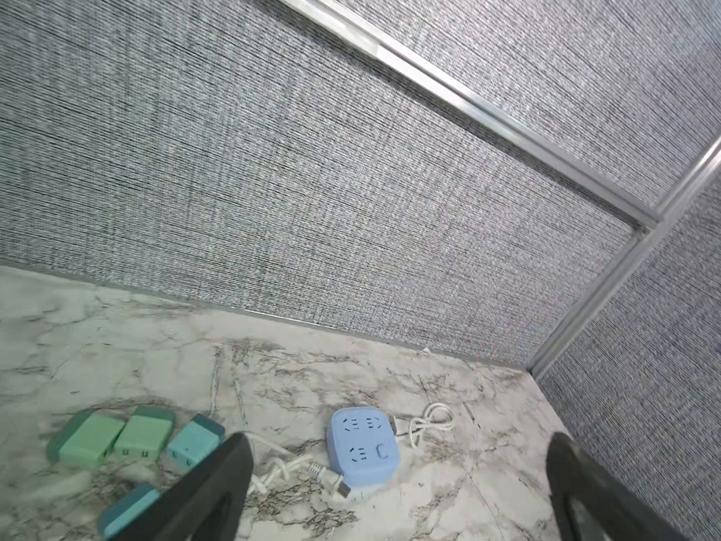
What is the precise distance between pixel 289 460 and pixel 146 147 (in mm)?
447

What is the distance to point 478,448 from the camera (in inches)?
20.53

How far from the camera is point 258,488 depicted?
0.356m

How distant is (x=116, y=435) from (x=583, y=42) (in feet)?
2.614

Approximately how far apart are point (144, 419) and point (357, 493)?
26.8cm

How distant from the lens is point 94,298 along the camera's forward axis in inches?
19.50

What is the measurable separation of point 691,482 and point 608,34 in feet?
2.459

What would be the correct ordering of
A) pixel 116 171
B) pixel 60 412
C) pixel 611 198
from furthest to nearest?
1. pixel 611 198
2. pixel 116 171
3. pixel 60 412

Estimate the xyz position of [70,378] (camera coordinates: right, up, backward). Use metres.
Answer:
(-0.341, -0.121, -0.399)

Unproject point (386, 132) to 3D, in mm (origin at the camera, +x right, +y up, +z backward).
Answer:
(47, 208, -490)

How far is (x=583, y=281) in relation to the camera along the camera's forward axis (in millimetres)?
705

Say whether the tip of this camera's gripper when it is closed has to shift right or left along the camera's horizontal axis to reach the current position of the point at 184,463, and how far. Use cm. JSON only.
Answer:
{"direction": "left", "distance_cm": 20.4}

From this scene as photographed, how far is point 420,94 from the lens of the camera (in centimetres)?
46.7

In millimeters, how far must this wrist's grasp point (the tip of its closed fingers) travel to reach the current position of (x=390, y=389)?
496

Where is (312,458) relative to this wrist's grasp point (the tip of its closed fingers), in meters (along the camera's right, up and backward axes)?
(-0.073, -0.186, -0.319)

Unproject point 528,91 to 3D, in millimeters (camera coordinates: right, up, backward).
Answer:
(280, 277, -475)

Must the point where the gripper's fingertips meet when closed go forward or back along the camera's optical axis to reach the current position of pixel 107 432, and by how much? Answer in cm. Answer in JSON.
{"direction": "forward", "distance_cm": 25.1}

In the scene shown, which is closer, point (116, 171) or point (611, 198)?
point (116, 171)

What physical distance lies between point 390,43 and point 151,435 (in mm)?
524

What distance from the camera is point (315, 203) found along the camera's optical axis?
534mm

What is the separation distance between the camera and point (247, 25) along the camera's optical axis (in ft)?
1.341

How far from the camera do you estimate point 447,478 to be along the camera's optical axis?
1.495ft

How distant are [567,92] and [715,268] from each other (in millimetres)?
453

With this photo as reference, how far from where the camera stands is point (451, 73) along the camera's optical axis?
45.2 centimetres

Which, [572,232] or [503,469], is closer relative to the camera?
[503,469]

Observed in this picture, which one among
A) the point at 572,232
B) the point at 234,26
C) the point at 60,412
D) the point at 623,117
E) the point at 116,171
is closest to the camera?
the point at 60,412

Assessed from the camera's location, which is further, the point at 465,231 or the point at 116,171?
the point at 465,231
